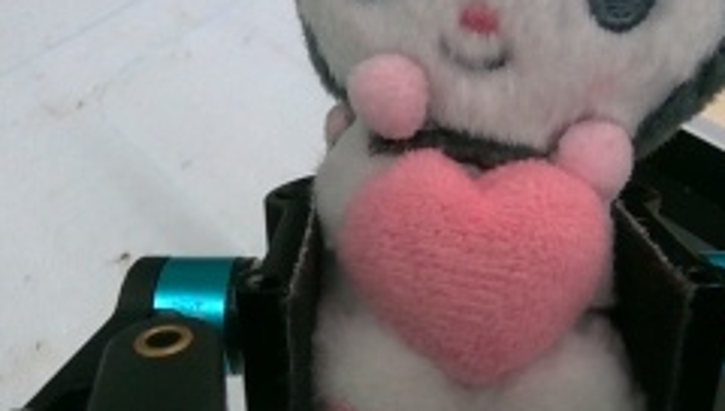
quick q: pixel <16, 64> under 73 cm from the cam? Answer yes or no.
yes
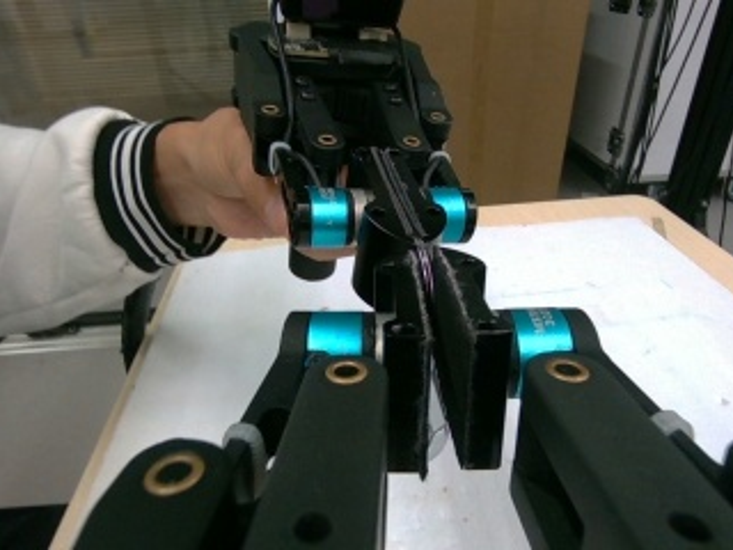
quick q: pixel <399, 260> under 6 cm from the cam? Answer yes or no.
no
